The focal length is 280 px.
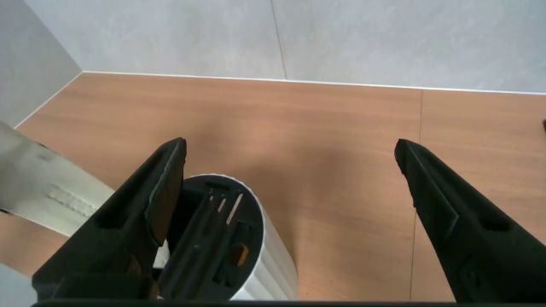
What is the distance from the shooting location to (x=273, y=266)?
10.84 inches

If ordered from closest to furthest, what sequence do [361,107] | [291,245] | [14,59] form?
[291,245], [361,107], [14,59]

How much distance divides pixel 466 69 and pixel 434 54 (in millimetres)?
74

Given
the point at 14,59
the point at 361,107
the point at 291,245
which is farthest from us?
the point at 14,59

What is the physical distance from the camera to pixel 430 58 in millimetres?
567

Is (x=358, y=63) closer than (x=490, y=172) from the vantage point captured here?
No

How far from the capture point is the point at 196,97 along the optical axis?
0.774 m

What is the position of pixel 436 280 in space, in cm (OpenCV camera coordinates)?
(22.0, 17.3, 36.6)

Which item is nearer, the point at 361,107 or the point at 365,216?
the point at 365,216

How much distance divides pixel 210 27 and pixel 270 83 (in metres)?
0.201

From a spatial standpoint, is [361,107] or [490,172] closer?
[490,172]

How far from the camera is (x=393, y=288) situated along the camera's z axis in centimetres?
37.0

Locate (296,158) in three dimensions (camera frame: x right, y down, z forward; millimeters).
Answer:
(50, 14, 553)

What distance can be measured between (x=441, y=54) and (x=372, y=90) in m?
0.149

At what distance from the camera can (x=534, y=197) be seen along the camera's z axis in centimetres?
41.2

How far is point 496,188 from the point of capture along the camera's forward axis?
43.2 centimetres

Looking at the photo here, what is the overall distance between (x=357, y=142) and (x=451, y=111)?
0.670ft

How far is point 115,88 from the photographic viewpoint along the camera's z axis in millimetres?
912

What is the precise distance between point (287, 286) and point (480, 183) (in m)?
0.354

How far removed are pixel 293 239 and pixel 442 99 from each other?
1.427 feet

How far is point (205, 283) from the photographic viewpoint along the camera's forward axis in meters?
0.236

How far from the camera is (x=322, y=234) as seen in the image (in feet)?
1.446

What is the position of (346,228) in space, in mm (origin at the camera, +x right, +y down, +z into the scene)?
(119, 122, 439)
